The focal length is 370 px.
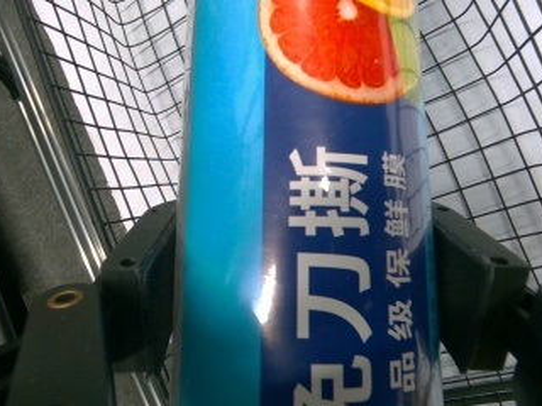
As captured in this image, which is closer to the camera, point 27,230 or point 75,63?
point 75,63

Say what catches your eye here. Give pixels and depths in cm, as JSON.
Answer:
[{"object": "long blue box", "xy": [305, 203], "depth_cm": 6.3}]

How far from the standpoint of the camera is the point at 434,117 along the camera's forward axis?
0.16 m

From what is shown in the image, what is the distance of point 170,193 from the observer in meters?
0.18

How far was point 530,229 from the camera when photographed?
0.495ft

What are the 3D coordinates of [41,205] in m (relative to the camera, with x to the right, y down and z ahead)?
(-0.804, 0.009, 1.252)

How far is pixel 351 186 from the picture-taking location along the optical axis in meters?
0.07

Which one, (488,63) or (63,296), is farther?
(488,63)

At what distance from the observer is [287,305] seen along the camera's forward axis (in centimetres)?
6.0

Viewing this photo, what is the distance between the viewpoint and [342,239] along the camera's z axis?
63 mm

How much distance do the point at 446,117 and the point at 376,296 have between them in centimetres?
11.8

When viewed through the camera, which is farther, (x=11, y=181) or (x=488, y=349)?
(x=11, y=181)

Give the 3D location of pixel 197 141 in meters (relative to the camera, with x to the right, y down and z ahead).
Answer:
(-0.014, -0.012, 0.071)

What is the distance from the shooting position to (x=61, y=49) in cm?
13.9

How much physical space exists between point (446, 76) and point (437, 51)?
1.1 cm

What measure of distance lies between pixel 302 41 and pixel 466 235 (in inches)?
2.07

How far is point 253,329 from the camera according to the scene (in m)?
0.06

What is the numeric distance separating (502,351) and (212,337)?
0.187 ft
